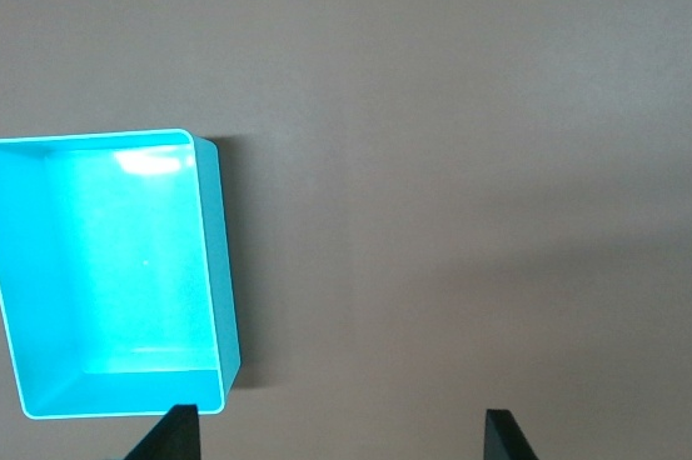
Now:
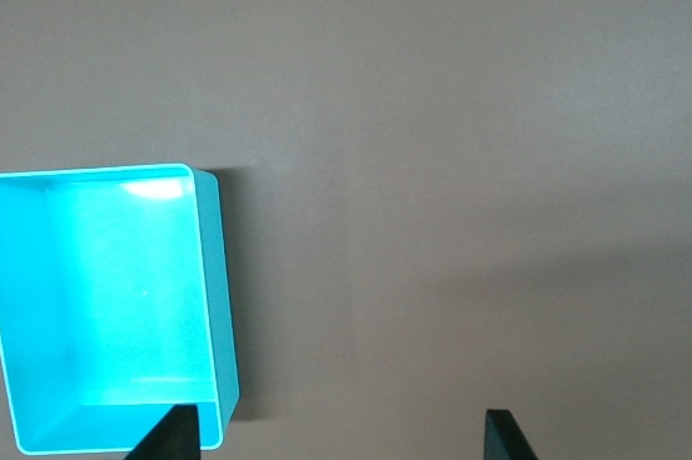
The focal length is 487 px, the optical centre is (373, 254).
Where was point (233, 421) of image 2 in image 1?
[234, 389]
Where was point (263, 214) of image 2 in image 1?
[263, 183]
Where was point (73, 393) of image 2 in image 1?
[76, 361]
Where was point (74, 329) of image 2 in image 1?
[76, 298]
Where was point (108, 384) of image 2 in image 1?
[110, 353]
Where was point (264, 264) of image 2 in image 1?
[265, 233]
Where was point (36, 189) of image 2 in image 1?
[35, 157]
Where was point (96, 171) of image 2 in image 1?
[96, 138]
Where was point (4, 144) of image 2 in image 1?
[1, 112]
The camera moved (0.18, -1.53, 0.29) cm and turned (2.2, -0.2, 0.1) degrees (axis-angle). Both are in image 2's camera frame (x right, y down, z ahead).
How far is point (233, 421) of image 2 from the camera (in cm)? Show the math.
Match in image 1: (234, 389)
Lens distortion: small
Without the rotation = (234, 389) rotated by (-2.2, 0.2, -0.1) degrees = (235, 409)
Disparity in y = 409 - 421 = -12 px
Pixels from centre = 409 - 254 = 155 px
Depth = (focal length * move down - pixels from centre * move ahead) / disparity = (487 * (-1.53) - 155 * 0.29) / (-12) = (-745.11 - 44.95) / (-12) = -790.06 / (-12) = 65.8 cm
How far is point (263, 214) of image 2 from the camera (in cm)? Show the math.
Match in image 1: (263, 183)
Lens distortion: small
Without the rotation = (263, 183) rotated by (-2.2, 0.2, -0.1) degrees = (265, 202)
Disparity in y = 202 - 214 = -12 px
Pixels from centre = 202 - 254 = -52 px
Depth = (focal length * move down - pixels from centre * move ahead) / disparity = (487 * (-1.53) - (-52) * 0.29) / (-12) = (-745.11 - (-15.08)) / (-12) = -730.03 / (-12) = 60.8 cm
